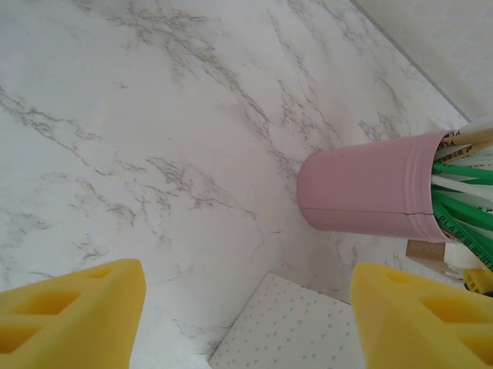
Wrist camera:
the pink cup @ (368, 188) horizontal side vs hand: Right
forward gap from the gripper tips along the tool axis to the pink cup @ (368, 188): 18.1 centimeters
